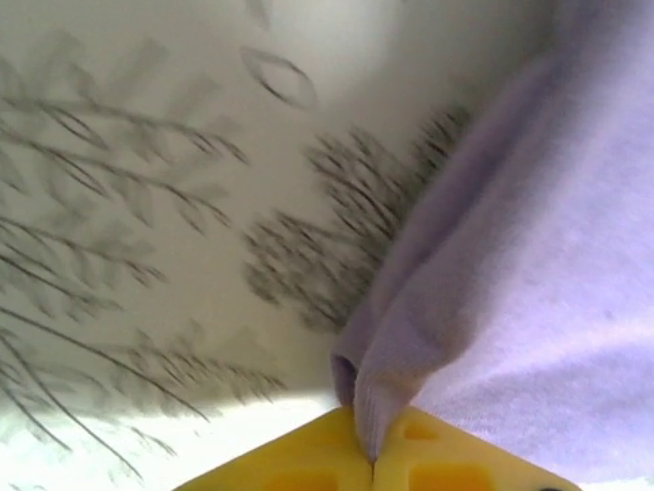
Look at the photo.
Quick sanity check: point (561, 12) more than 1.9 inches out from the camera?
Yes
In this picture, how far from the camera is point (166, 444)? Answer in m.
0.100 meters
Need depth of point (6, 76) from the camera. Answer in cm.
5.8 centimeters
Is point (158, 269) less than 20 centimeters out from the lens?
Yes
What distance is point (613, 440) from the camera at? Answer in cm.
13.8 centimeters
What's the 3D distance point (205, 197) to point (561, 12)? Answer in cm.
5.5 centimeters
